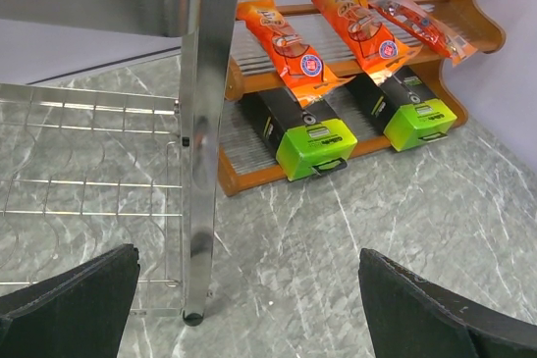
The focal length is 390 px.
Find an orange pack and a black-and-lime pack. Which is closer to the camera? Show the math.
Orange pack: pixel (304, 73), depth ≈ 42.3 cm
Black-and-lime pack: pixel (308, 139), depth ≈ 51.8 cm
Compare the depths: 42.3 < 51.8
Closer: orange pack
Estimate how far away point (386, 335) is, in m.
0.115
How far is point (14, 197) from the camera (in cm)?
46.5
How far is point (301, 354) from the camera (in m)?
0.441
